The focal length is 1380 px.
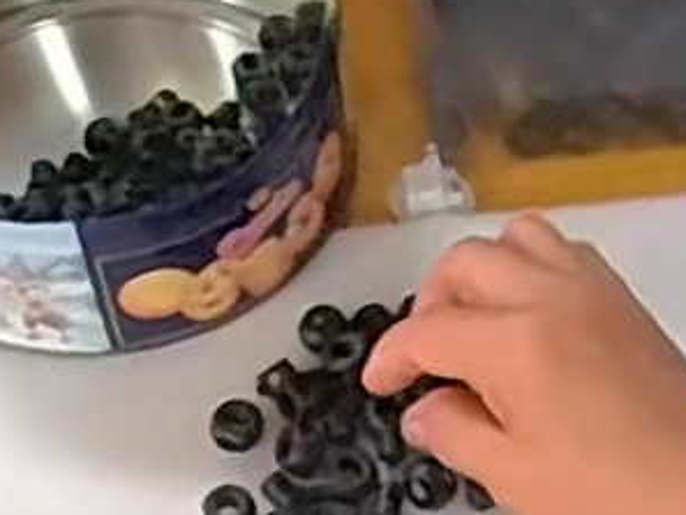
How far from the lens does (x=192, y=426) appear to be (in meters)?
0.471

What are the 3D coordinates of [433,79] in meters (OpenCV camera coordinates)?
(0.036, -0.070, 0.544)

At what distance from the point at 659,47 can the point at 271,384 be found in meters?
0.211

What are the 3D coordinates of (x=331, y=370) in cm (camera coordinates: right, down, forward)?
(-0.4, 3.8, 46.7)

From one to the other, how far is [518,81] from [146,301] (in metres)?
0.177

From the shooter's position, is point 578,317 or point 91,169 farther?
point 91,169

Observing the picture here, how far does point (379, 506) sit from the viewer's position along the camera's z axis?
447 mm

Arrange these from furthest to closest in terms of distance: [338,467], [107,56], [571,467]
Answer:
[107,56] > [338,467] > [571,467]

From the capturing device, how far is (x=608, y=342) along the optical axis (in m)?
0.387

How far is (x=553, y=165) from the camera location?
535mm

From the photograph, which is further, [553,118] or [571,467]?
[553,118]

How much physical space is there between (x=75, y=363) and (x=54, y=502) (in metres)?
0.055

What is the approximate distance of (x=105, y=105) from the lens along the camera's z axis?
597 millimetres

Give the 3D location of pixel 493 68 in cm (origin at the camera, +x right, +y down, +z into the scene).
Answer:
(6.0, -7.5, 54.9)

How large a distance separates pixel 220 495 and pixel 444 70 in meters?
0.197

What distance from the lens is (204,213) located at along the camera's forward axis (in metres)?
0.500

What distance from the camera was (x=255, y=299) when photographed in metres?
0.497

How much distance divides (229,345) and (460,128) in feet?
0.425

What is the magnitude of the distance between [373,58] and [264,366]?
0.458ft

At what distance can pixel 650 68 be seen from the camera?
0.544 m

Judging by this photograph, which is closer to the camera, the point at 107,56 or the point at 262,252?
the point at 262,252

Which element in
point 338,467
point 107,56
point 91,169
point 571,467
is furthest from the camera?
point 107,56

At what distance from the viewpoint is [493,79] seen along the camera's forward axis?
548 millimetres
